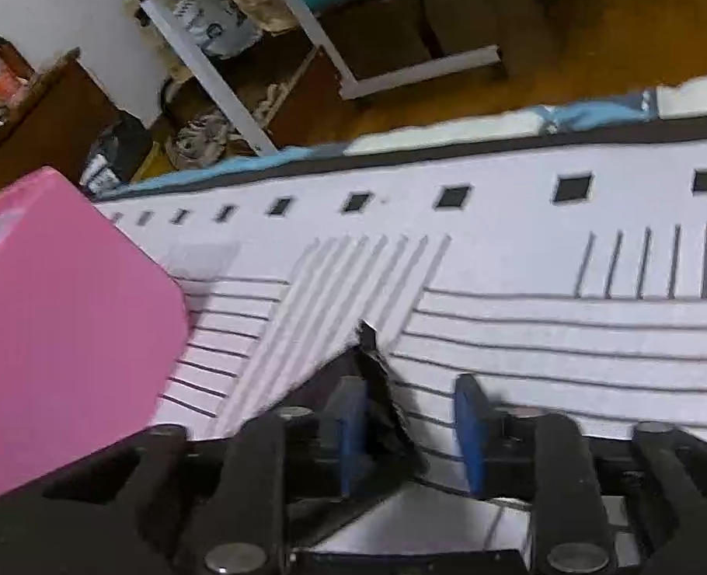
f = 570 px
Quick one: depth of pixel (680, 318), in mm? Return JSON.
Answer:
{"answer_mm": 149}
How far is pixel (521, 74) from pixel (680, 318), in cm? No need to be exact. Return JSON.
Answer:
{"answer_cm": 103}
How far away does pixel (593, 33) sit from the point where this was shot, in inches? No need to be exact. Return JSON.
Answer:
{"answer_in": 40}
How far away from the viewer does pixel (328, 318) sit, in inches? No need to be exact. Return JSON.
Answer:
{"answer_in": 9}
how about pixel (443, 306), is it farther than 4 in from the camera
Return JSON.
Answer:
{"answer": true}
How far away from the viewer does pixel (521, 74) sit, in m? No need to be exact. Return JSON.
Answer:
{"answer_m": 1.05}
